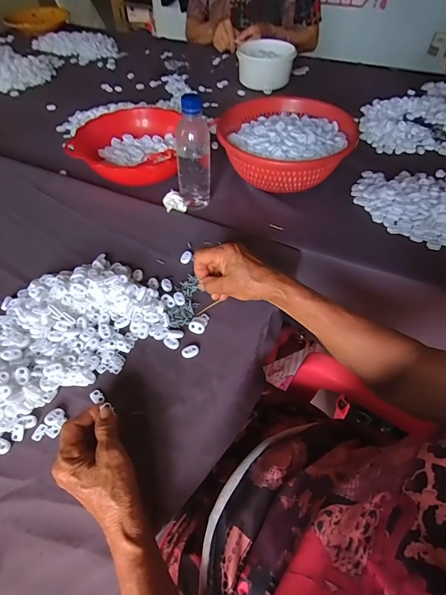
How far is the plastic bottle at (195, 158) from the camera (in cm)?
57.7
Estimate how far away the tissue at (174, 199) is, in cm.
61.3
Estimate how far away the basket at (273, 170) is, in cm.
65.2
